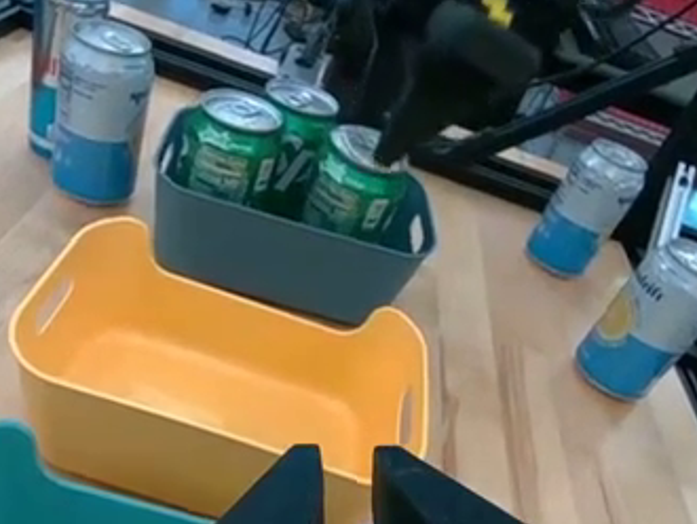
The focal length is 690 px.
(1) If the gripper were lined up over the blue can at pixel (108, 51) but meant to reach the green Sprite can at pixel (311, 108), which way should it shift in the image, left or right?
Solution: right
(2) Which direction, left or right, in the camera's frame, would you tell someone to slide the blue can at pixel (108, 51) so it sits level with the gripper side to side?
Solution: right
